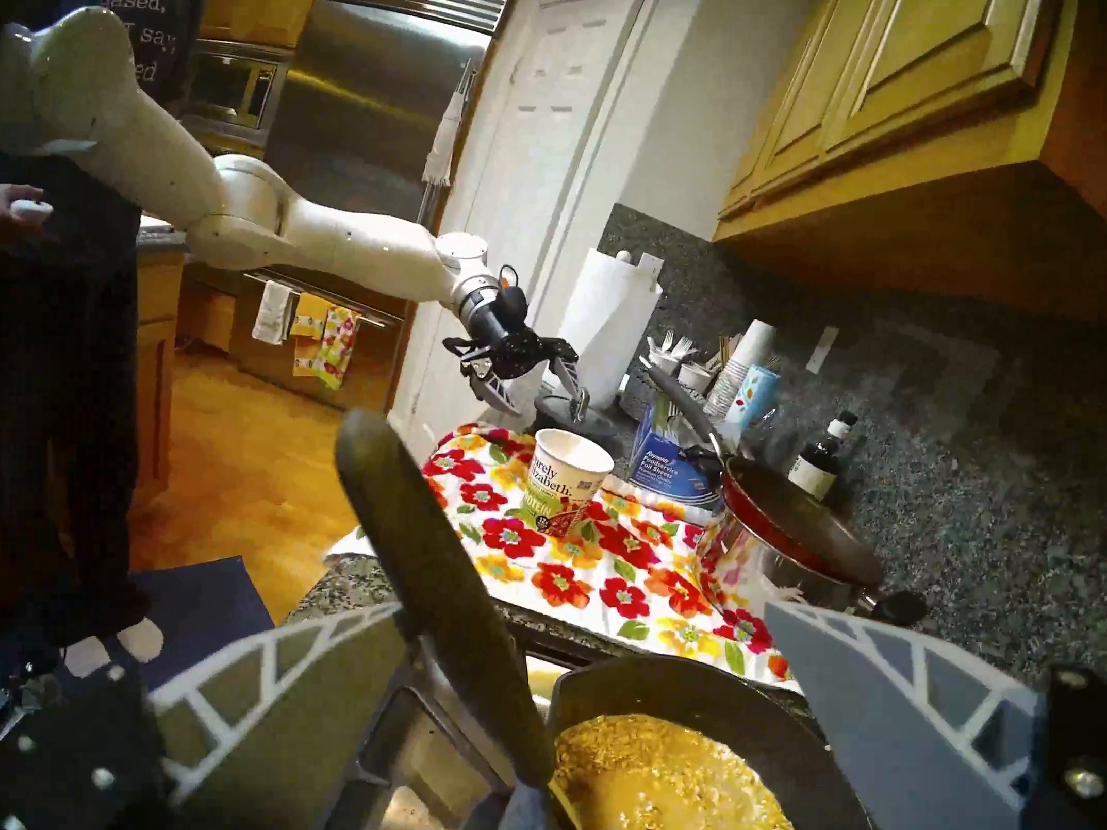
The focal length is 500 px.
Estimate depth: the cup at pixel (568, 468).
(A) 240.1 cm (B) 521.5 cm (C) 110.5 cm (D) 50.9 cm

D

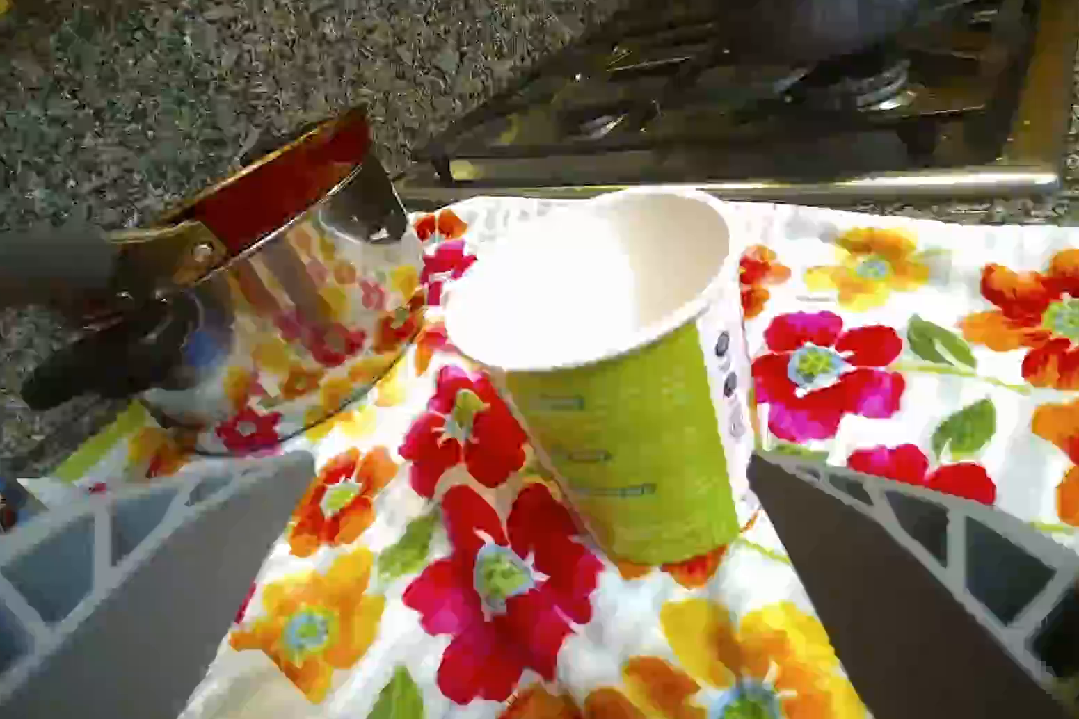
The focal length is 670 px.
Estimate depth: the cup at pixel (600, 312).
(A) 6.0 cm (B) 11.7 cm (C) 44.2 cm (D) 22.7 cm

D

